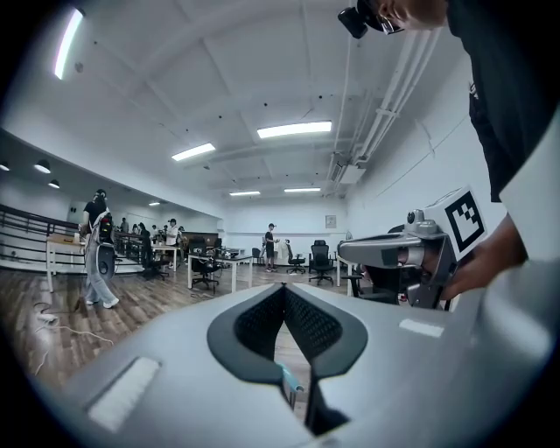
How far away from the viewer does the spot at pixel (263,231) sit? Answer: Approximately 5.58 m.
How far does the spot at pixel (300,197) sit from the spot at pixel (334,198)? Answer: Approximately 1.48 m.
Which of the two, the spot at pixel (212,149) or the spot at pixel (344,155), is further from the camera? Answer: The spot at pixel (344,155).
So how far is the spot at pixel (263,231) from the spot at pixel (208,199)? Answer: Approximately 2.68 m.
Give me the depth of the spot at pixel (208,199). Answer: Approximately 5.05 m.
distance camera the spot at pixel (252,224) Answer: Approximately 5.68 m.
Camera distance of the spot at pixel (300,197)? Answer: Approximately 5.59 m.
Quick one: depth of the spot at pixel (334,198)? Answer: Approximately 5.40 m.
